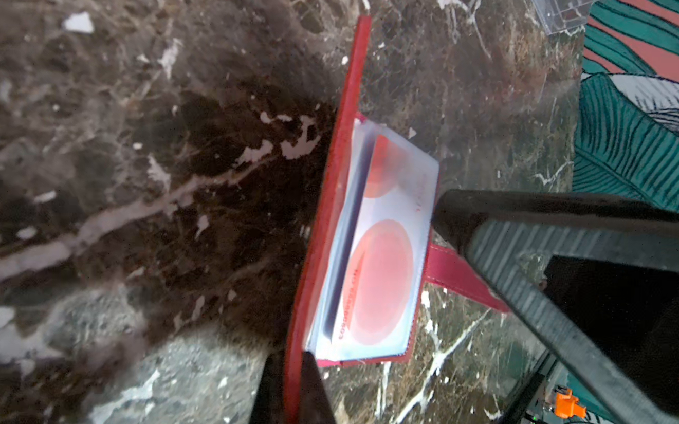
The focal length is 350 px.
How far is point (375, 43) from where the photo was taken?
0.525 feet

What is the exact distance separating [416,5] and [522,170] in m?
0.233

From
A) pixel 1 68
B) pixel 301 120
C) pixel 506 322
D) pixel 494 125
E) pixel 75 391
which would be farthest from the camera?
pixel 506 322

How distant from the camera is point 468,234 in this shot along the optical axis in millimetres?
116

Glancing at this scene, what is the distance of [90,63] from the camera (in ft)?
0.243

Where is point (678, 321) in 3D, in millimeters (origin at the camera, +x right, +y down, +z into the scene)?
(94, 28, 117)

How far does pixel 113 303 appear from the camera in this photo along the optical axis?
3.46 inches

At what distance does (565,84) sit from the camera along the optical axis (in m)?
0.467

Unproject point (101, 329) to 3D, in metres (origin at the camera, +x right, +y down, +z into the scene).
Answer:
(-0.063, 0.029, 0.087)

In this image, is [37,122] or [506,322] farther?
[506,322]

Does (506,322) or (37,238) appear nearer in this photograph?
(37,238)

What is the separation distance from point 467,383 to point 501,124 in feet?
0.652

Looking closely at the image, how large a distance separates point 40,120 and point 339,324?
0.110 metres

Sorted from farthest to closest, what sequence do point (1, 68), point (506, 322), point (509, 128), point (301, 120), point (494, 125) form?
point (506, 322)
point (509, 128)
point (494, 125)
point (301, 120)
point (1, 68)

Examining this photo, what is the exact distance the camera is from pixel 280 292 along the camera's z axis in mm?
136

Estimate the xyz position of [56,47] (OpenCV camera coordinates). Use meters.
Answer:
(-0.066, -0.036, 0.068)

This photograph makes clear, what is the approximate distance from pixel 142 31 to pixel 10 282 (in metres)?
0.065

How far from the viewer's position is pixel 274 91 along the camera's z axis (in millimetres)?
119

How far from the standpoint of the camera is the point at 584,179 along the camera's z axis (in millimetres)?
622

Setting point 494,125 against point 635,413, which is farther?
point 494,125

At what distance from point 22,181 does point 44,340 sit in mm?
36

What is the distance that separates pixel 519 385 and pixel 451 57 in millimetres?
368

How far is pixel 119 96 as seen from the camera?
3.17 inches
